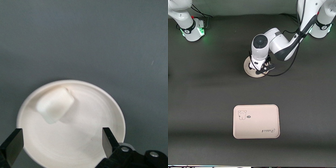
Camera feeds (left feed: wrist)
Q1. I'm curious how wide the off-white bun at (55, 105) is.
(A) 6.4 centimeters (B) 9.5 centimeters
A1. A

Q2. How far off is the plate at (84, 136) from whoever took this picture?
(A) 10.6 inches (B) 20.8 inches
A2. A

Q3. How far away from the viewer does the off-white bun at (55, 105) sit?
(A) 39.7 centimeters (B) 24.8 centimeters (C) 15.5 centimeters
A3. B

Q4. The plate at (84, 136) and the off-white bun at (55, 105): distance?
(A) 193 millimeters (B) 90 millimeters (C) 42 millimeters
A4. B

